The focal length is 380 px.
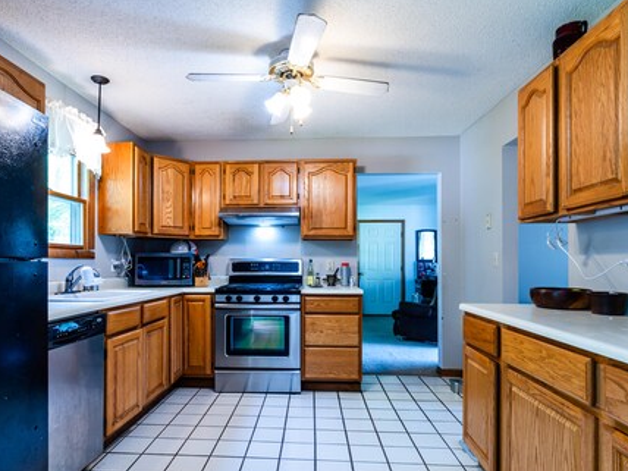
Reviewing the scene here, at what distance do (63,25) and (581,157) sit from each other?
2636 mm

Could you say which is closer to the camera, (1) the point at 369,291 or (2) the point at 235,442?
(2) the point at 235,442

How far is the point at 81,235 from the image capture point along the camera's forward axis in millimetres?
2887

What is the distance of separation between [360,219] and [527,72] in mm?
5122

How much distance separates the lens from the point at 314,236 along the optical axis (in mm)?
3772

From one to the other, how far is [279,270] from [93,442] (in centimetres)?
232

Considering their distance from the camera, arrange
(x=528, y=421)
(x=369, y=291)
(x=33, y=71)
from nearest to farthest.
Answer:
(x=528, y=421) → (x=33, y=71) → (x=369, y=291)

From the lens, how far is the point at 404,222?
7727mm

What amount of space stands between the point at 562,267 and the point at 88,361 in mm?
4169

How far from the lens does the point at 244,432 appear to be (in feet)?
7.87

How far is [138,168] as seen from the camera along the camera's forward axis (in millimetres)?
3271

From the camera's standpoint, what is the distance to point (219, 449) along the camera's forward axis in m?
2.13

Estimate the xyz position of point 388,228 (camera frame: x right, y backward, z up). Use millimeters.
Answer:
(1442, -7757, 116)

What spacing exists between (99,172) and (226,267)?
1627 mm

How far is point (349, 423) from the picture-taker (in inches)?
102

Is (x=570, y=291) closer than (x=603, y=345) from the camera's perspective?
No

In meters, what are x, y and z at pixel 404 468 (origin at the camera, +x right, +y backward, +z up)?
(0.48, -2.01, -1.26)

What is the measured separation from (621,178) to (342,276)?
2.65 m

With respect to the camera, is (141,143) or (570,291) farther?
(141,143)

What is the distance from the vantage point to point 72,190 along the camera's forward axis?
2.84m

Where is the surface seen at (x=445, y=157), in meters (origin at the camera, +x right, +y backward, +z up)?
(1.31, -4.03, 0.77)

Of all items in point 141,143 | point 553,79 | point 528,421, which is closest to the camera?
point 528,421

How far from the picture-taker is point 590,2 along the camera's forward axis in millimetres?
2006
